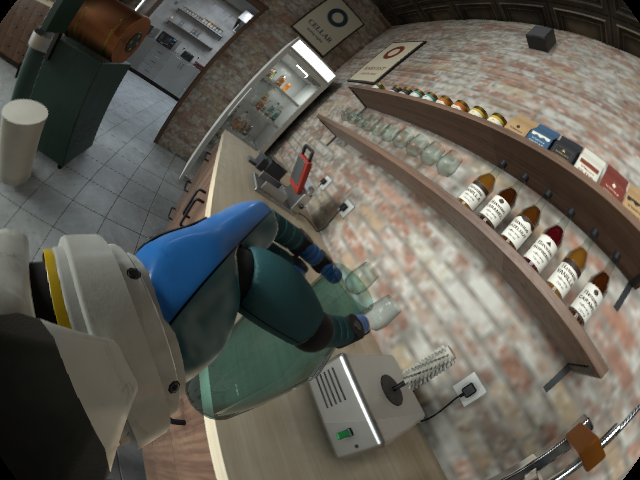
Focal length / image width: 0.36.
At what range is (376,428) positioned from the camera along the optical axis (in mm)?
284

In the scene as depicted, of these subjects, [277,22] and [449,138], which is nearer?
[449,138]

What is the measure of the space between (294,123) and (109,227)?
211.3 centimetres

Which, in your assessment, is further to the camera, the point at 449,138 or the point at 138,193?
the point at 138,193

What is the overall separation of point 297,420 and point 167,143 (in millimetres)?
3162

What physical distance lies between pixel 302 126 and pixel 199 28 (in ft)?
16.29

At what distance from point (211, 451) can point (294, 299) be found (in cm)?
32.9

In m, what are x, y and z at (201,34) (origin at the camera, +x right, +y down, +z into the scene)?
(-2.877, -4.989, 3.553)

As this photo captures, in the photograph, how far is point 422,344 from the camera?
2.228ft

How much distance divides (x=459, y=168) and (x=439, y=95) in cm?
62.3

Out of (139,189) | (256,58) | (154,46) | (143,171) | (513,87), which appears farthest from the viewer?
(154,46)

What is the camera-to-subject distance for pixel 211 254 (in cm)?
6.9

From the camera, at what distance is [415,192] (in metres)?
0.92

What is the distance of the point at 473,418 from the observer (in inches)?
17.45

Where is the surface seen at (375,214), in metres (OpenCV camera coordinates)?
(0.261, -0.120, 1.070)

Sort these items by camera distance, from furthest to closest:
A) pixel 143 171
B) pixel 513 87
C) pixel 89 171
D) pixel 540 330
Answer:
pixel 143 171 > pixel 89 171 > pixel 513 87 > pixel 540 330

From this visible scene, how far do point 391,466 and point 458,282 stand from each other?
0.60 m

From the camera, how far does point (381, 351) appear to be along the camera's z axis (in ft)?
2.51

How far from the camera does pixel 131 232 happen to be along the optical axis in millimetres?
1269

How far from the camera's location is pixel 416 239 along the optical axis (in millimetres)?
870

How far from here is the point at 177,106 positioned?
2.10 m

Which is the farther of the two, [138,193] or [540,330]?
[138,193]

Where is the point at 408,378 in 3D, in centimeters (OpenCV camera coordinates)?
(17.4, 27.2, 38.0)
